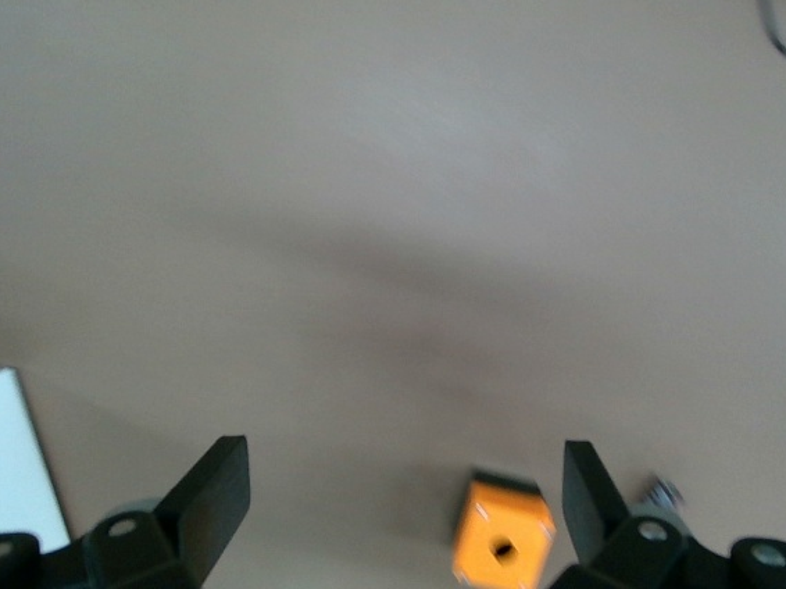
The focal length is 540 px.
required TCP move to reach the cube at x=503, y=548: Right 7 centimeters, down 24 centimeters and forward 30 centimeters
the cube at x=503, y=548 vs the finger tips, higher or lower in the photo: Lower
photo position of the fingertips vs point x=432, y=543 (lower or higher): Higher
